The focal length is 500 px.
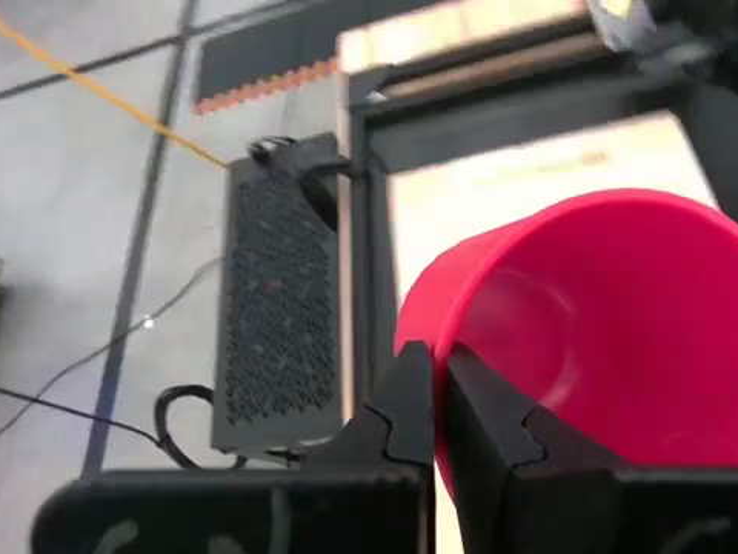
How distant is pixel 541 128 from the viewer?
0.525 m

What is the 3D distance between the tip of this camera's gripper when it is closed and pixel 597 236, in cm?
6.0

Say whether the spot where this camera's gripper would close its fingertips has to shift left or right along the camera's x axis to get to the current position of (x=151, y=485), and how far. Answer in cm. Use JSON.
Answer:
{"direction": "left", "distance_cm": 3.0}

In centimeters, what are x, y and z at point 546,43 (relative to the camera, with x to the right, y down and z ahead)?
(20.3, -26.7, 56.0)

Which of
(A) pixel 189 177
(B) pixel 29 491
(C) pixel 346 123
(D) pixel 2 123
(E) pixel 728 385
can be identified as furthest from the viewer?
(D) pixel 2 123

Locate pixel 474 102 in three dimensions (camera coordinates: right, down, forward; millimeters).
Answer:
(122, -201, 570)

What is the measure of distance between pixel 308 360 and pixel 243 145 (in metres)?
1.311

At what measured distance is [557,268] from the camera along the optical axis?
14.8 cm

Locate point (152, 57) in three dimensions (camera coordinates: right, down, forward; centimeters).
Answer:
(-102.6, -104.2, 240.5)

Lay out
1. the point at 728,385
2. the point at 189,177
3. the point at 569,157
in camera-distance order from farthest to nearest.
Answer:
1. the point at 189,177
2. the point at 569,157
3. the point at 728,385

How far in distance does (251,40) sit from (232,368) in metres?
1.683

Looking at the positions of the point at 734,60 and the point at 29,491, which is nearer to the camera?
the point at 734,60

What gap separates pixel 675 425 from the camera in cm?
13.2

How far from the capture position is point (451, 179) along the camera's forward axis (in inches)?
13.98

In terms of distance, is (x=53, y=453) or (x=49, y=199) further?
(x=49, y=199)

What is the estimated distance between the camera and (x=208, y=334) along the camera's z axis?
159.4 centimetres

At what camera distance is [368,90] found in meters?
0.585

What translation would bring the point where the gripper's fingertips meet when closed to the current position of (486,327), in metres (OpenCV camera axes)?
(0.023, -0.004, 0.048)

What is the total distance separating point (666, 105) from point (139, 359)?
1620 millimetres

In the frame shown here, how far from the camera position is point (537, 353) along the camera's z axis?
0.160 m

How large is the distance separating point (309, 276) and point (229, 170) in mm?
333

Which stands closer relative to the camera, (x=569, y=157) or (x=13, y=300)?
(x=569, y=157)

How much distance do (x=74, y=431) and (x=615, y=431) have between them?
1.826 meters

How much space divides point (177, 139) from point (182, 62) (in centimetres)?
50.8

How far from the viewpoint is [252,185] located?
3.336ft

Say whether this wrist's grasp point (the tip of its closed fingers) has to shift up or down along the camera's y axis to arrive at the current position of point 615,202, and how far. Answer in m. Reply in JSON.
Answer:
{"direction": "up", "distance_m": 0.037}

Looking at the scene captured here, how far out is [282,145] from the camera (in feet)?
3.262
